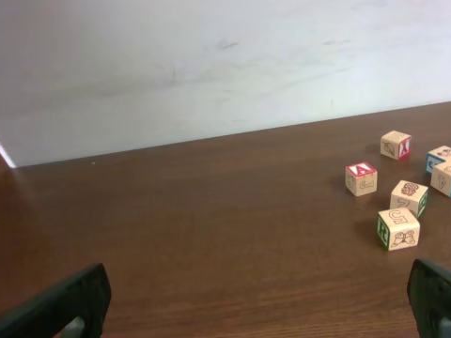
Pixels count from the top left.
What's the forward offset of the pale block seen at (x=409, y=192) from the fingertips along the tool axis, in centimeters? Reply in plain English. The approach-axis offset between the TCP and the pale block seen at (x=409, y=192) is 22.2 cm.
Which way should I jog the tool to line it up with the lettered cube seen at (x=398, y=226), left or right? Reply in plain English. To bring the tool in line with the lettered cube seen at (x=398, y=226), nudge it right.
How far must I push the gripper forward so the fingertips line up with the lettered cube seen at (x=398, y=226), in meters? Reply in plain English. The axial distance from the jaws to the lettered cube seen at (x=398, y=226) is 0.172 m.
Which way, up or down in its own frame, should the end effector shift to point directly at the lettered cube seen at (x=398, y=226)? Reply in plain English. In the end effector's frame, pointing straight at the lettered cube seen at (x=398, y=226) requires the gripper to move down.
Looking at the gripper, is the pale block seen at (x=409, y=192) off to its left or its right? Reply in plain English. Compared with the jaws, the pale block seen at (x=409, y=192) is off to the right.
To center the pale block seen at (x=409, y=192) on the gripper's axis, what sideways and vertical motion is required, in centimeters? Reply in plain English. The alignment correction needed for the pale block seen at (x=409, y=192) in the gripper's frame is 16.5 cm to the right and 10.0 cm down.
